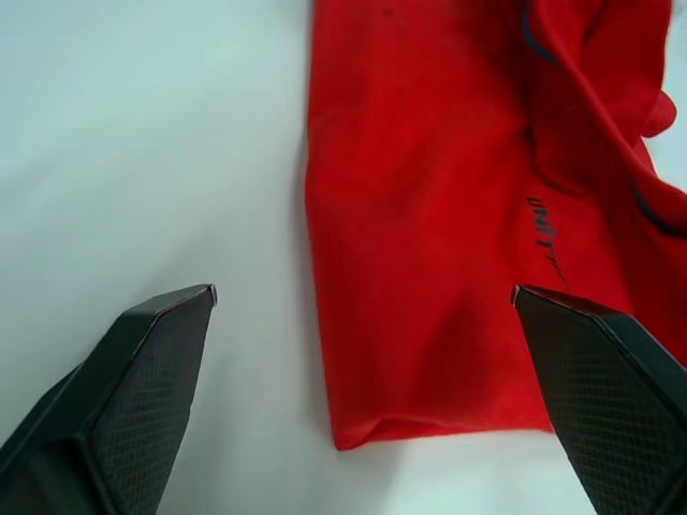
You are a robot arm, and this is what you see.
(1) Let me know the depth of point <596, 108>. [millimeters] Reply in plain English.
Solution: The z-distance from the camera to point <596, 108> is 161 mm.
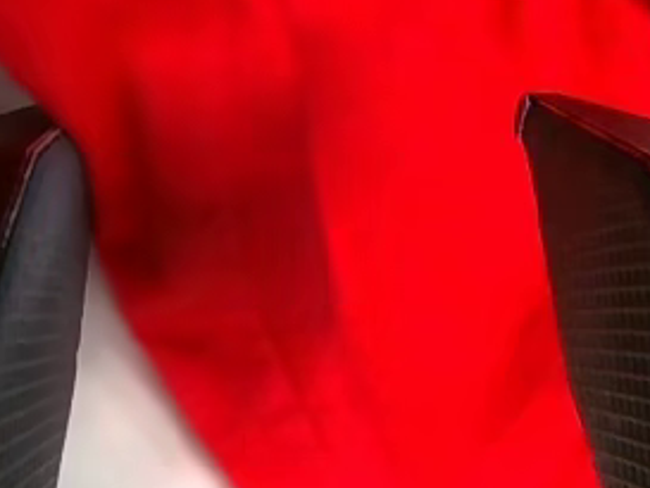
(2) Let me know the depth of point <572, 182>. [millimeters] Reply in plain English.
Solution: The z-distance from the camera to point <572, 182> is 89 mm.
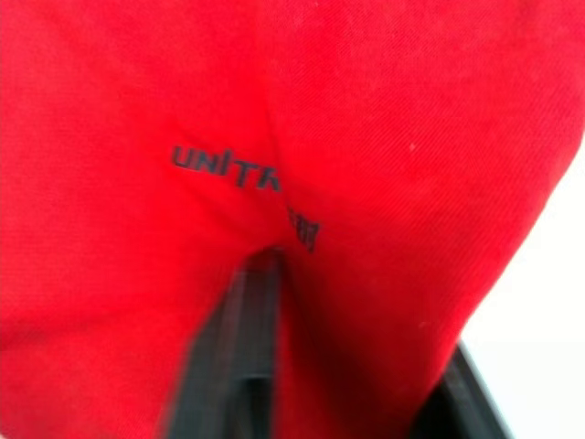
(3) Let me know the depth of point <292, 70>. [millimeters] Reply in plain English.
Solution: The z-distance from the camera to point <292, 70> is 73 mm.
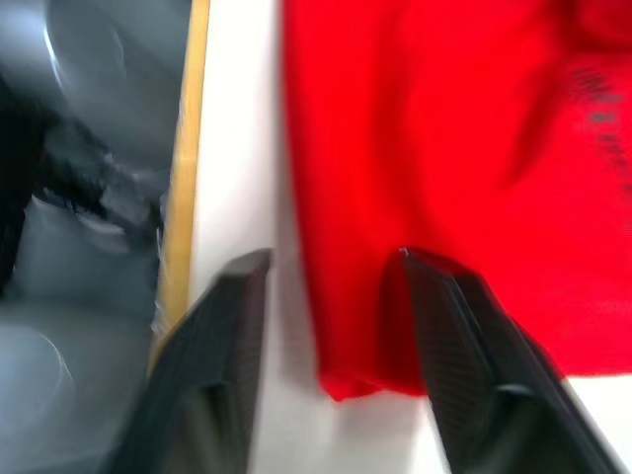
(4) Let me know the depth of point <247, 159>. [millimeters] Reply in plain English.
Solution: The z-distance from the camera to point <247, 159> is 118 mm.
